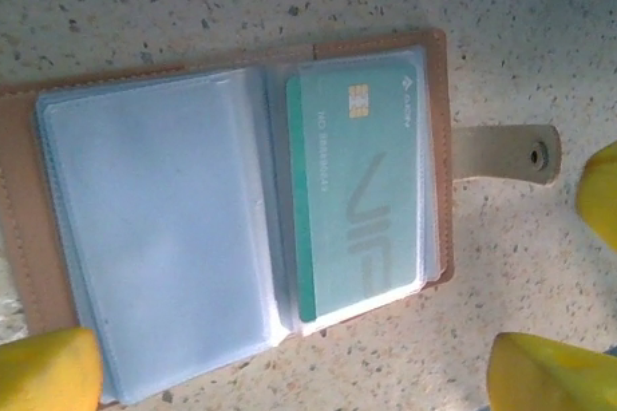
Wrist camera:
Is the teal credit card at x=366, y=182 within a radius of 20 cm around the gripper fingertips? Return JSON.
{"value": true}
